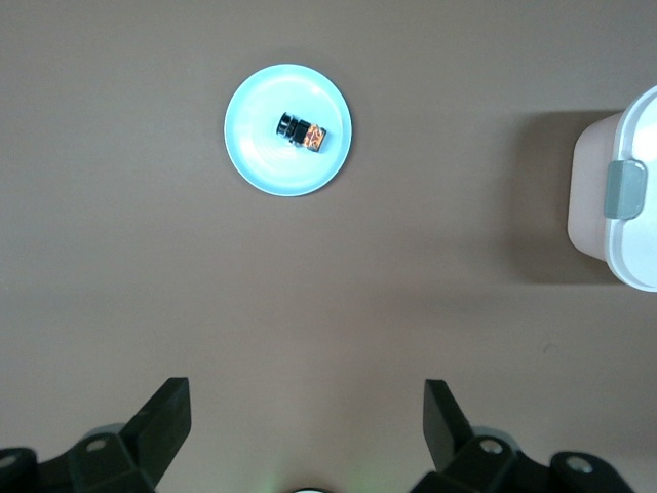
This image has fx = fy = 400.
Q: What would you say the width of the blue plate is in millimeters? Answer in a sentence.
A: It's about 186 mm across.
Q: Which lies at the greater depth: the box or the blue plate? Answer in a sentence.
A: The blue plate is farther.
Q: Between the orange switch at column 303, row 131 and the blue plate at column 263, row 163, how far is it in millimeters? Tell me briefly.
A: Around 79 mm, point to point.
